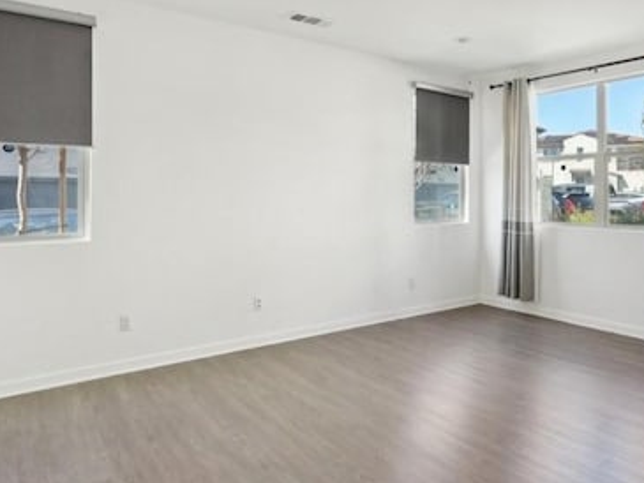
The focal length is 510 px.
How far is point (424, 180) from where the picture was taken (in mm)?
5726

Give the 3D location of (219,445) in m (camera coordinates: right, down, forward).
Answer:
(-0.52, 1.07, 2.87)

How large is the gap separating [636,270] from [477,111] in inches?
103

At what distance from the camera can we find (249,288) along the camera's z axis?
15.0 ft

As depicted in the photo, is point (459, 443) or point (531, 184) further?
point (531, 184)

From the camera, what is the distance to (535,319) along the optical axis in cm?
526

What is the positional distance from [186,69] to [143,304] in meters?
1.86

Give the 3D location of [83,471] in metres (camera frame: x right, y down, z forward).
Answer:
(-1.11, 1.08, 2.69)

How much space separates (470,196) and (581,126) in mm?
1555

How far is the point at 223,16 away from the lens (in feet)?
13.5

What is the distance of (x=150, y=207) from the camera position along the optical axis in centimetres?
407

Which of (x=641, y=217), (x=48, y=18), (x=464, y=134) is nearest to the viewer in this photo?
(x=48, y=18)

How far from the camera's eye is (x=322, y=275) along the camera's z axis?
498cm

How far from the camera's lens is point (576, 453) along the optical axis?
2.53 metres

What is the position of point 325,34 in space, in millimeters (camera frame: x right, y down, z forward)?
(47, -1888, 4490)

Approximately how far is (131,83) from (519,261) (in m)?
4.14

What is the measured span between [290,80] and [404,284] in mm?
2488

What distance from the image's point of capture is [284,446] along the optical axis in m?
2.81

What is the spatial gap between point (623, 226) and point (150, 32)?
4.55 metres

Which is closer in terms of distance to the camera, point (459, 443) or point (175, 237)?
point (459, 443)

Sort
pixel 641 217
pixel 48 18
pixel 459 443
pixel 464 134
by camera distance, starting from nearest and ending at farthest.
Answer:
pixel 459 443 → pixel 48 18 → pixel 641 217 → pixel 464 134

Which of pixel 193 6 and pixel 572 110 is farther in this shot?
pixel 572 110

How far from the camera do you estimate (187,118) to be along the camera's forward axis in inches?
164
